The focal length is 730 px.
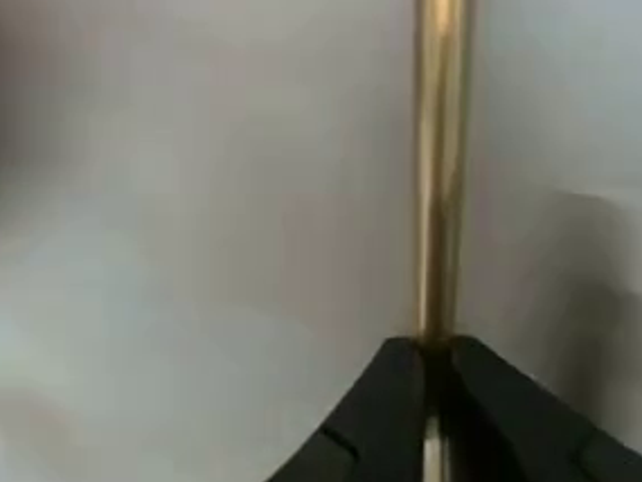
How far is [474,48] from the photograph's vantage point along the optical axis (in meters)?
0.11

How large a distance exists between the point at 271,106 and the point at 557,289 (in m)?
0.05

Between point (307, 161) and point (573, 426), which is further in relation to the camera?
point (307, 161)

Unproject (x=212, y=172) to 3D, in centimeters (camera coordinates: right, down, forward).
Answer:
(-1.7, -1.1, 11.9)

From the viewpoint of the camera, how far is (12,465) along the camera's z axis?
0.14 metres

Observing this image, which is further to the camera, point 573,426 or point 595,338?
point 595,338

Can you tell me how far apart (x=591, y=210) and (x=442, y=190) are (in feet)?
0.07

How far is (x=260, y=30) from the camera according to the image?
0.11 m

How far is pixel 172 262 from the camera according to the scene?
123 mm

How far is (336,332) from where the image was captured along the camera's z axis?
11.9 cm

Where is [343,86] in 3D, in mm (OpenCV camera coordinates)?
(4, -24, 112)

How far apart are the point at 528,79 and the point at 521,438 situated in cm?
5.7

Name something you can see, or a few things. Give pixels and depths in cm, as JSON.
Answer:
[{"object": "slim copper-coloured handle", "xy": [444, 82], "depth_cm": 10.8}]

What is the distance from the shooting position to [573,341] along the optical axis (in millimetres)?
112

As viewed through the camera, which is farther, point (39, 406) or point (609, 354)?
point (39, 406)

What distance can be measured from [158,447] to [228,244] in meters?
0.04

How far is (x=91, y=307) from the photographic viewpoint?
0.13 meters

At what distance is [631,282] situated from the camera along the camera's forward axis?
0.11 metres
